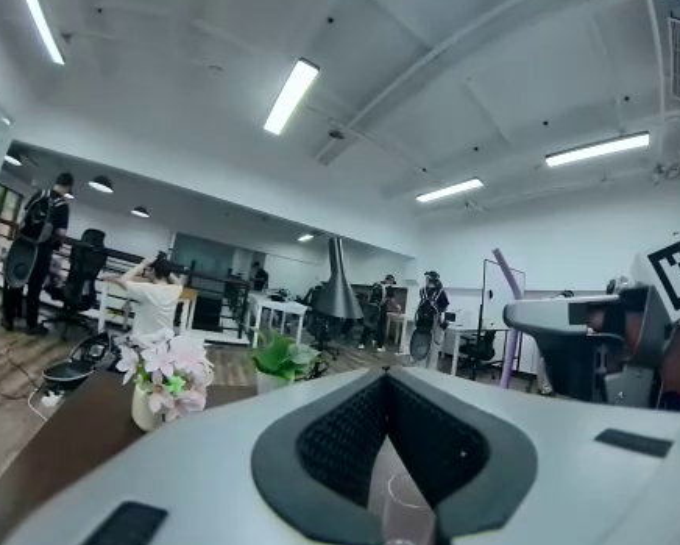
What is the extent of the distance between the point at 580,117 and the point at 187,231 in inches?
295.42

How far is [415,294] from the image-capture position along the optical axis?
5080 millimetres

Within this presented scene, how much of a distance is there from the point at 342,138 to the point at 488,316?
281.2 cm

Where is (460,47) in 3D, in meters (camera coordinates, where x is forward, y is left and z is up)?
(1.521, -1.098, 2.211)

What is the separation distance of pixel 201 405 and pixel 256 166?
3995mm

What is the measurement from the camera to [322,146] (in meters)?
3.866

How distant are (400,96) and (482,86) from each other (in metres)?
0.993

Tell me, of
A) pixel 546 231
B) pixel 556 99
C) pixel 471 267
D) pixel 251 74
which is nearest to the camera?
pixel 556 99

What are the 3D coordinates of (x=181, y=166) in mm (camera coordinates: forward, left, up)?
(3125, 2448, 1538)

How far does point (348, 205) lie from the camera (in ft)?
14.753

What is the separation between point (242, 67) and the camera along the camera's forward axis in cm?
244.7

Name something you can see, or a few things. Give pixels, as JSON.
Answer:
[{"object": "cup", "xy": [406, 527]}]

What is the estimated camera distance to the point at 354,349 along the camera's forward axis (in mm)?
4325

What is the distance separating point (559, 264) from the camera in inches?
112.90

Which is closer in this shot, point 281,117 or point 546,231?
point 281,117

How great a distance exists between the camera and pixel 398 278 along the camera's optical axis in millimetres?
5464

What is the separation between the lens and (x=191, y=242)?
5.329 m

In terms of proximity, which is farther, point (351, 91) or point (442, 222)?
point (442, 222)
